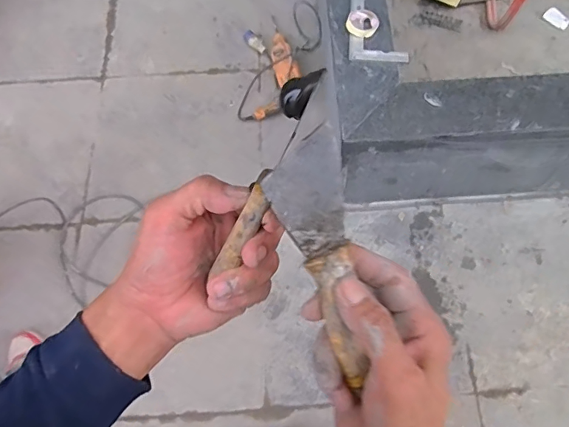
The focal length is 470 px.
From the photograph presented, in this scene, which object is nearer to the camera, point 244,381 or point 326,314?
point 326,314

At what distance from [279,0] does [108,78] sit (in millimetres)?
806

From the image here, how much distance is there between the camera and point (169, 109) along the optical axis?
1.87 metres

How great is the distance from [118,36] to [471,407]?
6.419 ft

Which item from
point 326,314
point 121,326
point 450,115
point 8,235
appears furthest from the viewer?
point 8,235

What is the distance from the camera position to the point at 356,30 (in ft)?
4.45

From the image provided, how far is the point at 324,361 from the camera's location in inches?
11.56

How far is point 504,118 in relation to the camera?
1.21 meters

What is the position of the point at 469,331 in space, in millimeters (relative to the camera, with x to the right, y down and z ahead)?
(584, 371, 1459)

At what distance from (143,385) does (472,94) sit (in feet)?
3.91

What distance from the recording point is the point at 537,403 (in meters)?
1.34

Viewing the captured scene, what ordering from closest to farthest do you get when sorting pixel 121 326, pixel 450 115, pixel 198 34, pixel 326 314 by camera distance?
pixel 326 314 < pixel 121 326 < pixel 450 115 < pixel 198 34

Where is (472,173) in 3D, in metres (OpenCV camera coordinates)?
(0.606, -0.130, 1.473)

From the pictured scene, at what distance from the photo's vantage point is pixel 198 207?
0.31 metres

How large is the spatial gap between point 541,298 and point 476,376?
0.34m

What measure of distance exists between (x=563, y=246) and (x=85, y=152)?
5.766ft

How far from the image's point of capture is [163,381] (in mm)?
1452

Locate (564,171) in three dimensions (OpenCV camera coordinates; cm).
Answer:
(91.9, -13.6, 148.0)

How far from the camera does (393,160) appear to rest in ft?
4.41

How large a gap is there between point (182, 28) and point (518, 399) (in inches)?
74.24

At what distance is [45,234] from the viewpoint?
1730mm

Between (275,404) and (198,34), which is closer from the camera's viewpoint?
(275,404)

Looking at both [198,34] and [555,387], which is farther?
[198,34]
